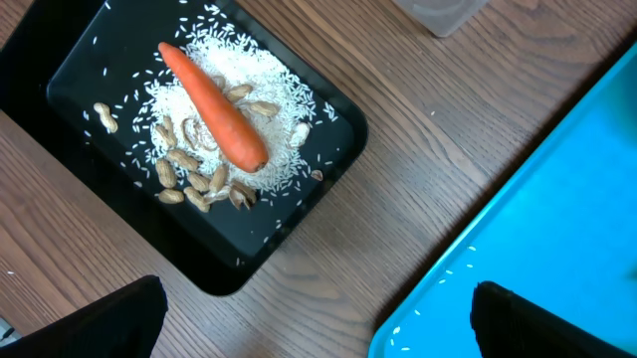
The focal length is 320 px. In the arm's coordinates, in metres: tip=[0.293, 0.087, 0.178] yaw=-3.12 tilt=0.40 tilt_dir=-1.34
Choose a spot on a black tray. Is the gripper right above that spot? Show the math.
Black tray: at (69, 59)
Where the gripper would land: (337, 206)
Offset right in the picture: about -0.240 m
Offset up in the picture: about 0.125 m
Picture right, in the arm's axes = (cos(yaw), sin(yaw)) = (cos(-3.12), sin(-3.12)) = (-1.000, -0.022)
Picture up, in the arm's axes = (-sin(yaw), cos(yaw)) = (0.022, -1.000)
Move = offset right * picture right + offset up * picture up = -0.240 * (-1.000, -0.022) + 0.125 * (0.022, -1.000) = (0.243, -0.120) m
New position = tip + move = (0.293, 0.087) + (0.243, -0.120) = (0.536, -0.033) m
Distance to move = sqrt(0.243^2 + (-0.120)^2) = 0.271 m
Lined up (within 0.02 m)? 0.271 >= 0.02, so no
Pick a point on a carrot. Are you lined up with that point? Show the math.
Carrot: at (215, 104)
Where the gripper would land: (337, 206)
Offset right in the picture: about -0.092 m
Offset up in the picture: about 0.080 m
Picture right, in the arm's axes = (cos(yaw), sin(yaw)) = (cos(-3.12), sin(-3.12)) = (-1.000, -0.022)
Picture up, in the arm's axes = (-sin(yaw), cos(yaw)) = (0.022, -1.000)
Move = offset right * picture right + offset up * picture up = -0.092 * (-1.000, -0.022) + 0.080 * (0.022, -1.000) = (0.094, -0.078) m
New position = tip + move = (0.293, 0.087) + (0.094, -0.078) = (0.387, 0.009) m
Distance to move = sqrt(0.094^2 + (-0.078)^2) = 0.122 m
Lined up (within 0.02 m)? 0.122 >= 0.02, so no
